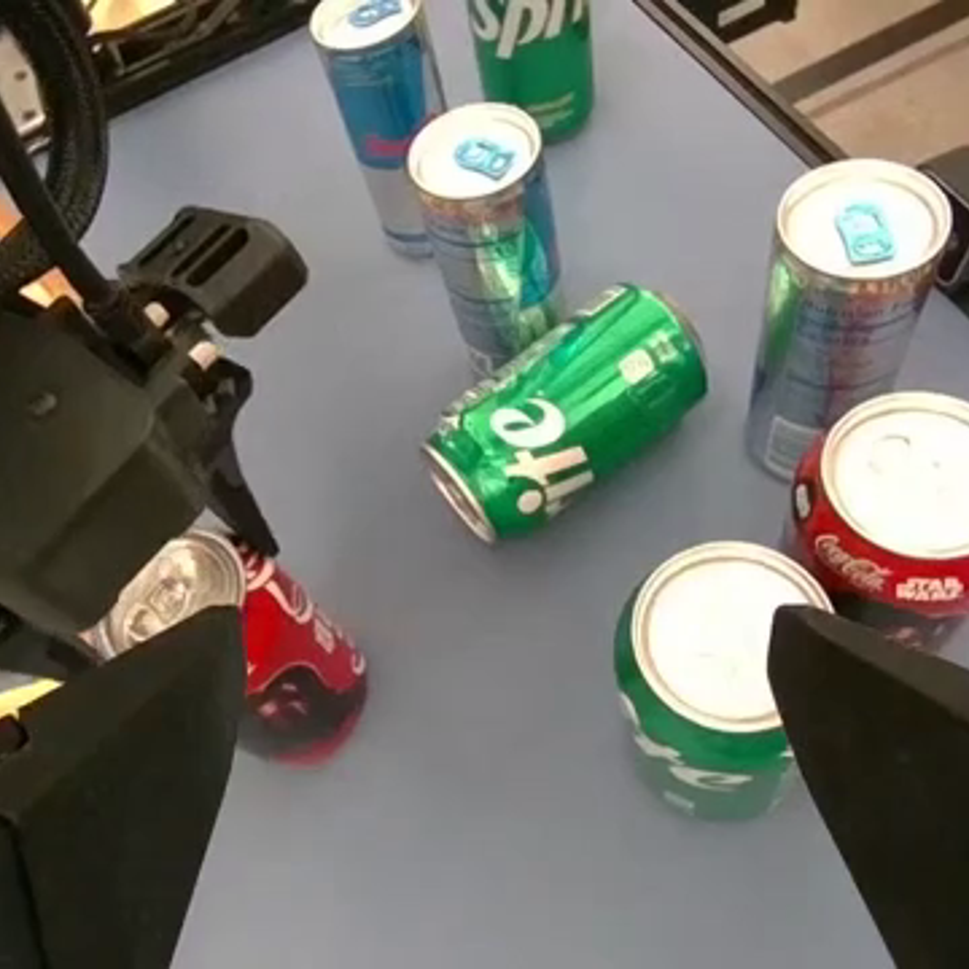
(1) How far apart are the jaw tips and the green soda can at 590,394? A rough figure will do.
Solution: 10 inches
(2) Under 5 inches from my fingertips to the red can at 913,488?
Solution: no
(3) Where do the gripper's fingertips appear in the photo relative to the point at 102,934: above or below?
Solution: above
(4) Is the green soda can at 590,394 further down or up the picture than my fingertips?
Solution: up
